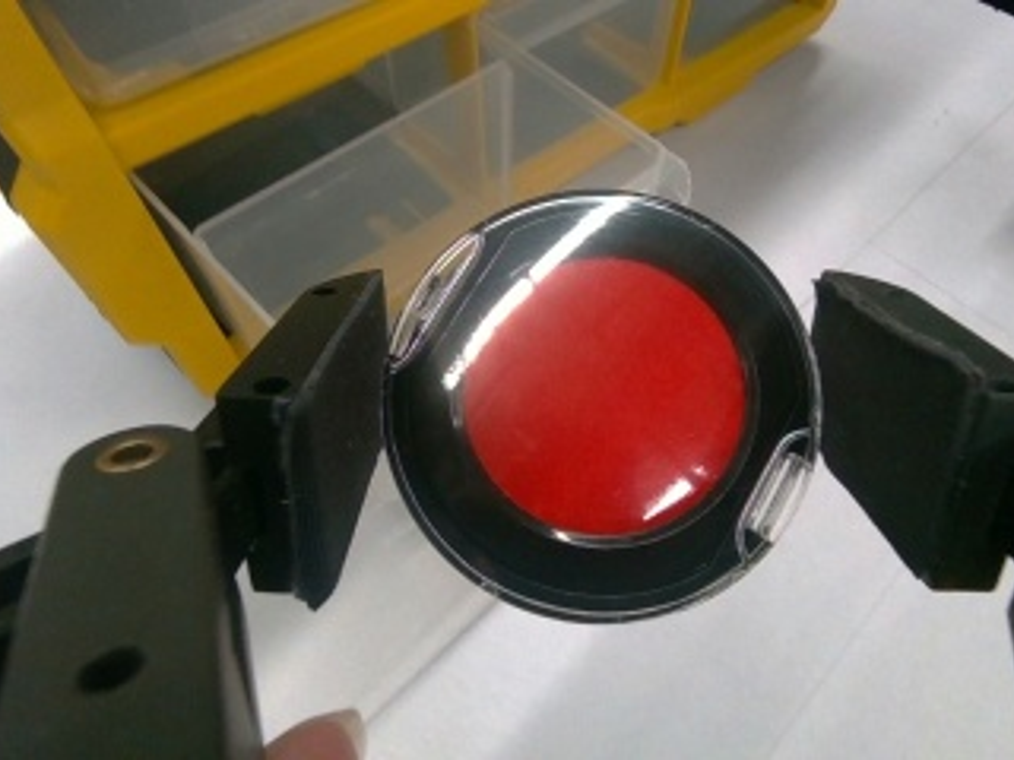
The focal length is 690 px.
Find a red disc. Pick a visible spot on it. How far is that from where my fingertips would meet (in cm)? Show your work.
Where the fingertips would meet: pixel (585, 350), depth ≈ 10.8 cm
Red disc: pixel (603, 384), depth ≈ 9.0 cm
Forward = object depth − fingertip depth = 9.0 − 10.8 = -1.8 cm
Right of the fingertips ≈ 0.2 cm
Down from the fingertips ≈ 0.5 cm
Straight-line distance = √(forward² + right² + down²) = √((-1.8)² + 0.2² + 0.5²) = 1.9 cm
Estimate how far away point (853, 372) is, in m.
0.097
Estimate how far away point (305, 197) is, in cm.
19.4
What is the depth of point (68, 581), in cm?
5.4
